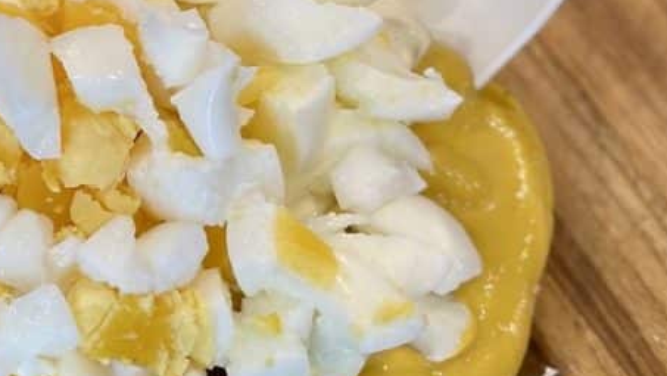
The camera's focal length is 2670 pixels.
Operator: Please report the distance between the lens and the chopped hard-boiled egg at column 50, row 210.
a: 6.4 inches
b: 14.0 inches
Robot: b: 14.0 inches
